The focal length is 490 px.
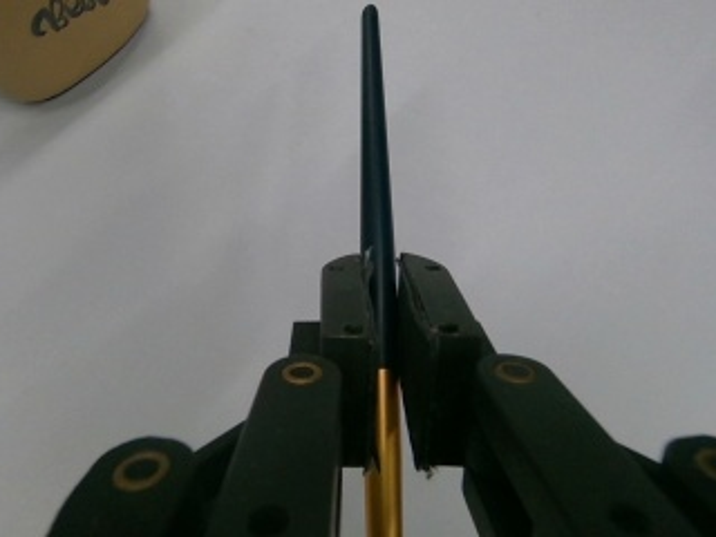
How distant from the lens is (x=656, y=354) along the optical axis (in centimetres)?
16.8

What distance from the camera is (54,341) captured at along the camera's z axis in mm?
154

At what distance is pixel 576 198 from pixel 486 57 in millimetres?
71

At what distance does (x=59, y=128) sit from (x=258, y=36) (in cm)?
8.8

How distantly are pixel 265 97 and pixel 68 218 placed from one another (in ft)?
0.287

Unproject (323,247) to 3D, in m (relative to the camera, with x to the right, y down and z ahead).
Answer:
(-0.013, -0.008, 0.172)

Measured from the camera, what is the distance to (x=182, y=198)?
17.4 cm

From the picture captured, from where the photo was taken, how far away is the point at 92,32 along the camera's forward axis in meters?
0.172

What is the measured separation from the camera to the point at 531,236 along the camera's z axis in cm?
17.9

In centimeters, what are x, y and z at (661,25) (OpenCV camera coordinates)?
(13.2, -10.6, 21.7)

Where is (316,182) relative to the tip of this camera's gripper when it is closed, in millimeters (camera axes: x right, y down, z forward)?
(-20, -39, 67)

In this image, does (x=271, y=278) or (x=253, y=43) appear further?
(x=253, y=43)

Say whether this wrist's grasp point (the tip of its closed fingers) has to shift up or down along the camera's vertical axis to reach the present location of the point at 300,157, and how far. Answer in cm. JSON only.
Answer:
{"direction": "up", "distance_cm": 4.9}

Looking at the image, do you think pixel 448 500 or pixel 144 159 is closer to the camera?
pixel 448 500

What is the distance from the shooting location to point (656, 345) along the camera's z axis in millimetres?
169

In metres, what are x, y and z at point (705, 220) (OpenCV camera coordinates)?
(0.129, -0.018, 0.187)

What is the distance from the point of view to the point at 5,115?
18.1 centimetres

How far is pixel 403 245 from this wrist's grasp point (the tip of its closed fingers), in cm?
6.5

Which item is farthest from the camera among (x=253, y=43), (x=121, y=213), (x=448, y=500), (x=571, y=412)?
(x=253, y=43)

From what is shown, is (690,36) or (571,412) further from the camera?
(690,36)

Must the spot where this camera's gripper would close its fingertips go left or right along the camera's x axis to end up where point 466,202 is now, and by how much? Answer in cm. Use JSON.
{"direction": "right", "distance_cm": 3.6}

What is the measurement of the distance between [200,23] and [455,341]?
19.1cm

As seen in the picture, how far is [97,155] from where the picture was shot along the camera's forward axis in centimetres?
17.8

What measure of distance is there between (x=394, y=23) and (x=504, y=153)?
75mm

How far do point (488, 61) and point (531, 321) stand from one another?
0.111 m

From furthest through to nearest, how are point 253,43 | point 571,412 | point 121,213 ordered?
point 253,43 > point 121,213 > point 571,412

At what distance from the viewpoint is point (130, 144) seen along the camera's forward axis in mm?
180
